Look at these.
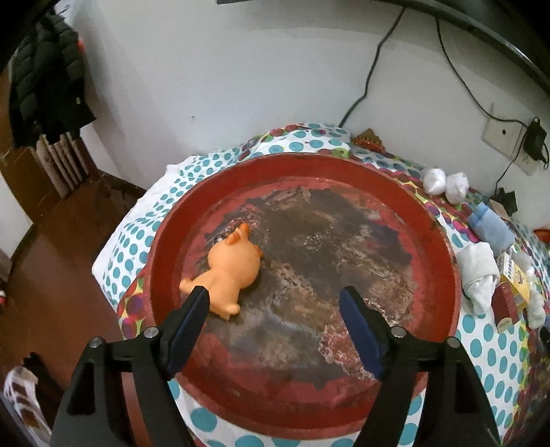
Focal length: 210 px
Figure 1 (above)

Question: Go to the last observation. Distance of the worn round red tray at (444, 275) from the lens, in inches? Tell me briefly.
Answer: The depth is 7 inches.

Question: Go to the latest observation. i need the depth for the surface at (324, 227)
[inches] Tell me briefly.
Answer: That's 10 inches.

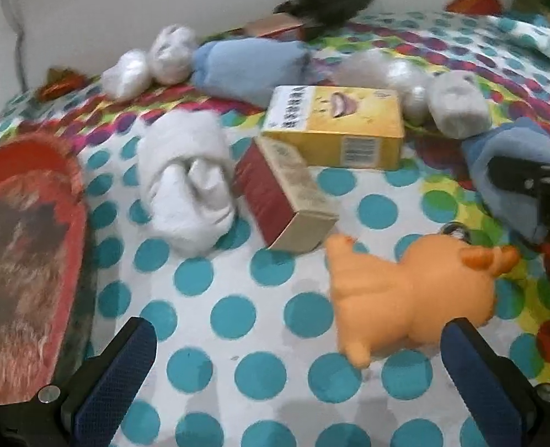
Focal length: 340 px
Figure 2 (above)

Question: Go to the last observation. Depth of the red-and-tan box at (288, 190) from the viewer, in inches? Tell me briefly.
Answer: Close to 6 inches.

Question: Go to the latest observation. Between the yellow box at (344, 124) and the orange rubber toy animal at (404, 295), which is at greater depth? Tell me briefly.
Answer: The farther one is the yellow box.

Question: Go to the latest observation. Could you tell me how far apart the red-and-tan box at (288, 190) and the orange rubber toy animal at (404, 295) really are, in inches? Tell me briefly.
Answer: ~3 inches

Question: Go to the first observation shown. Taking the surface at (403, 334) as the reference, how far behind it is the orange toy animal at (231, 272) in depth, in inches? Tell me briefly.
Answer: Close to 4 inches.

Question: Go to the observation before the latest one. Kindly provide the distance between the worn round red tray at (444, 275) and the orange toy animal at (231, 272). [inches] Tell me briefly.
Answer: About 9 inches, straight-line.

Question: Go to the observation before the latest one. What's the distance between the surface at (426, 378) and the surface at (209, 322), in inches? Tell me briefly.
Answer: Close to 8 inches.

